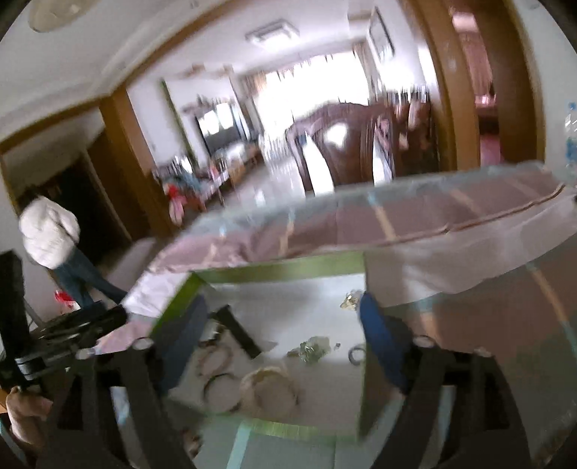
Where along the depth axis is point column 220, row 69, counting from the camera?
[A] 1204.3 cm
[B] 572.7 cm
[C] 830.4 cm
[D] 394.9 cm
[D] 394.9 cm
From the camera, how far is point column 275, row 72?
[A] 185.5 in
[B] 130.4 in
[A] 185.5 in
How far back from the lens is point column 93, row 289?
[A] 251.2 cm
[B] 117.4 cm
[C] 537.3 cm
[A] 251.2 cm
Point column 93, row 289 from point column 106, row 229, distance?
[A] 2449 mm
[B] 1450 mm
[B] 1450 mm
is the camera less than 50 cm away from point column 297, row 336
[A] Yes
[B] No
[A] Yes
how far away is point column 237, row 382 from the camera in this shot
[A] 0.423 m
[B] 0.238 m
[B] 0.238 m
